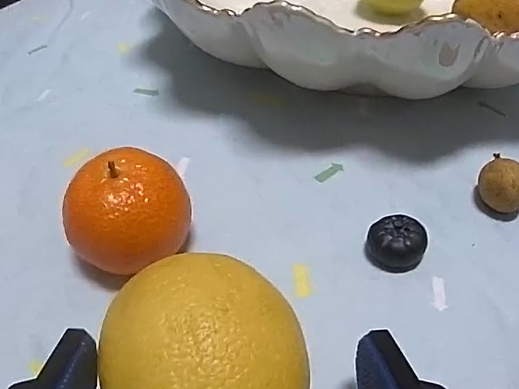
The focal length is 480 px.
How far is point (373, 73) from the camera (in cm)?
18.7
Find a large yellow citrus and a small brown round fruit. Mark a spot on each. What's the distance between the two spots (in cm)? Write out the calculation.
Large yellow citrus: pixel (203, 365), depth ≈ 9.6 cm
Small brown round fruit: pixel (502, 179), depth ≈ 16.2 cm
Offset across the image ≈ 12.0 cm
Depth offset = 16.2 - 9.6 = 6.6 cm
Distance = √(offset across the image² + depth offset²) = √(12.0² + 6.6²) = 13.7 cm
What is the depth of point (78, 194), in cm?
15.9
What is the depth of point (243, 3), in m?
0.306
